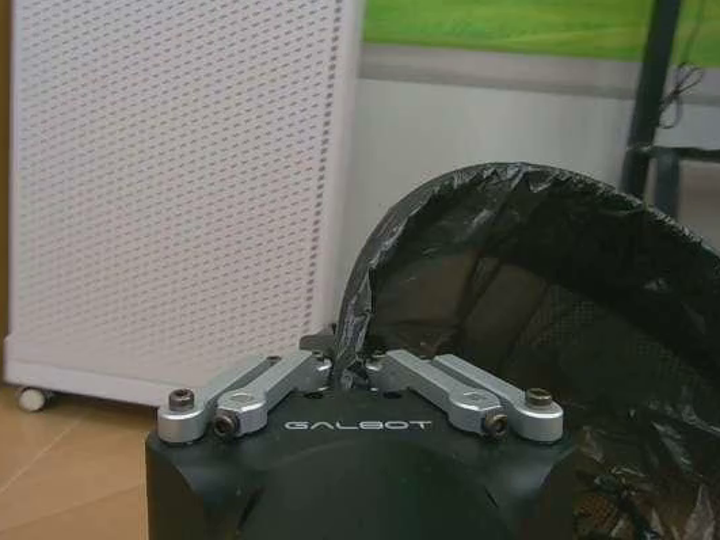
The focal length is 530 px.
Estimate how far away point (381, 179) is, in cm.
134.7
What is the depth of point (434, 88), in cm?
129.5
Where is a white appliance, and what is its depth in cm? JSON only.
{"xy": [186, 18], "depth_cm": 82.5}
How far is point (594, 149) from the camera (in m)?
1.27
